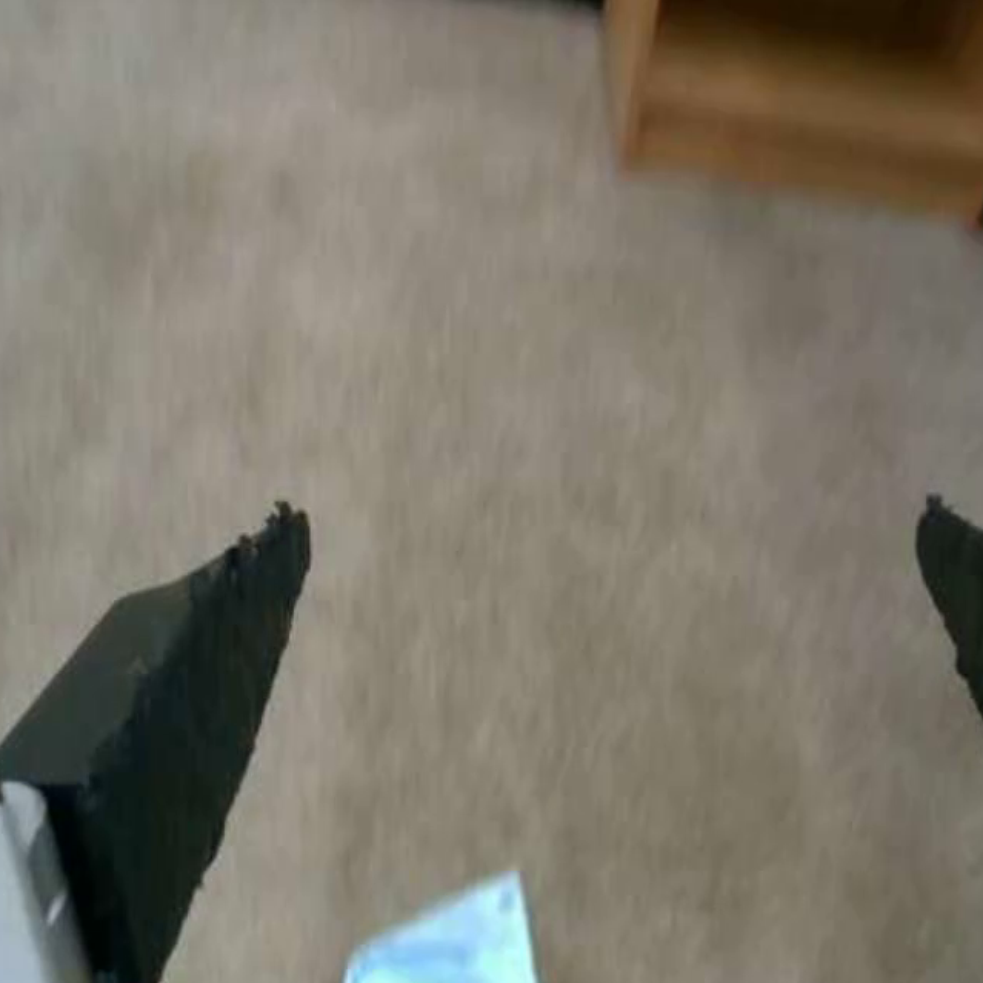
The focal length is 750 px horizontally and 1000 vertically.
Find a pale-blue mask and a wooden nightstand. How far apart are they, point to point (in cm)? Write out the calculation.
Pale-blue mask: pixel (449, 960), depth ≈ 35.4 cm
Wooden nightstand: pixel (819, 79), depth ≈ 78.5 cm
Gap in the image plane ≈ 60.6 cm
Depth gap = 78.5 − 35.4 = 43.1 cm
Straight-line distance = √(gap in the image plane² + depth gap²) = √(60.6² + 43.1²) = 74.4 cm
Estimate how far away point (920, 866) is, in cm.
41.8
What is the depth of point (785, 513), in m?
0.55
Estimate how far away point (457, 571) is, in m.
0.48
